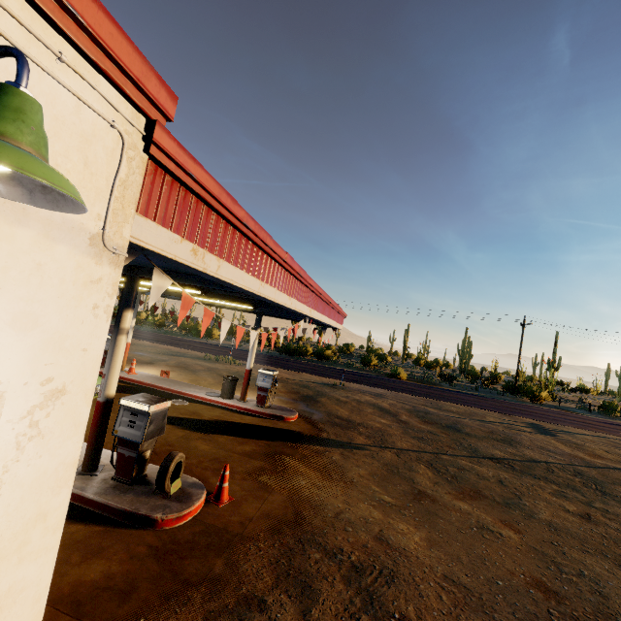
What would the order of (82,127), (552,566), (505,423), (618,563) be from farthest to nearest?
(505,423), (618,563), (552,566), (82,127)

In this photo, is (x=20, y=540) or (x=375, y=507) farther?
(x=375, y=507)

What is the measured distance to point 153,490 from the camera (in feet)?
19.0

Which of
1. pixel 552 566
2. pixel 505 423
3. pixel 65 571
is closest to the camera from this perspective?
pixel 65 571

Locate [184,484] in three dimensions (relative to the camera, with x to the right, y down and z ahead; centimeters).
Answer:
(-250, 346, 617)

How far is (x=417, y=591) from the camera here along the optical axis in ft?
15.6

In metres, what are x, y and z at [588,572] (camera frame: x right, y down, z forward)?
(5.25, 4.96, 5.86)

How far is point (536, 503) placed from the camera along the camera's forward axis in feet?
27.8

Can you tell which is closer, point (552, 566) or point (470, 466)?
point (552, 566)

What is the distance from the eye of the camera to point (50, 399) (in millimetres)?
1727

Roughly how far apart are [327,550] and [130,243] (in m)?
5.80

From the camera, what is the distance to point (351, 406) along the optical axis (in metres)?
16.2

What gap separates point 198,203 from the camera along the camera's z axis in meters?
2.74

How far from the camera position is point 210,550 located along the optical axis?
484 centimetres

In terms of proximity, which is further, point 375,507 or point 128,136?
point 375,507

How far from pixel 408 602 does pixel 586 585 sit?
145 inches

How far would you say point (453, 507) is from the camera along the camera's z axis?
757 cm

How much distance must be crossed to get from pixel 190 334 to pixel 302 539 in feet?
119

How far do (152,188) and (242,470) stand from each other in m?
7.33

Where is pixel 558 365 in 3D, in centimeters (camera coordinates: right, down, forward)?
(3635, 804, 4553)

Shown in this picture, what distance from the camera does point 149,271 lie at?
20.4 ft

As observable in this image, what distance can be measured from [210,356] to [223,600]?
1949 cm

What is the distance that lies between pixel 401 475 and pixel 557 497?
15.4 feet
